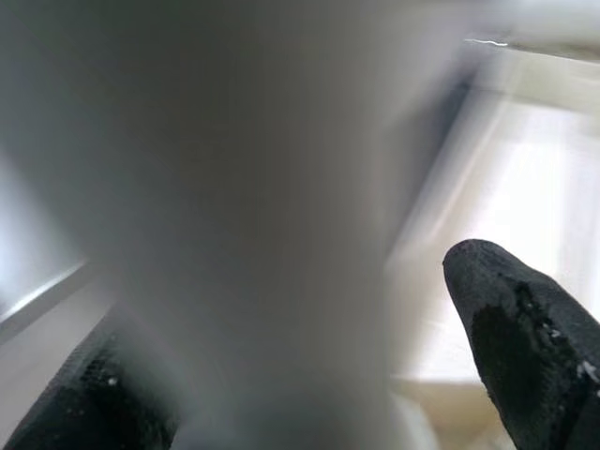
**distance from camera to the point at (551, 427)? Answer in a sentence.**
Measured from the camera, the point at (551, 427) is 6.1 centimetres away.

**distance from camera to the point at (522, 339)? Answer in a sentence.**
Measured from the camera, the point at (522, 339) is 6.6 centimetres away.

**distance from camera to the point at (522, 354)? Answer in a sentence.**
Measured from the camera, the point at (522, 354) is 6.6 centimetres away.

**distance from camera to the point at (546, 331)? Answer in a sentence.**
Measured from the camera, the point at (546, 331) is 6.2 centimetres away.

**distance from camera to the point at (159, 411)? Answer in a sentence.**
Measured from the camera, the point at (159, 411) is 7.0 centimetres away.

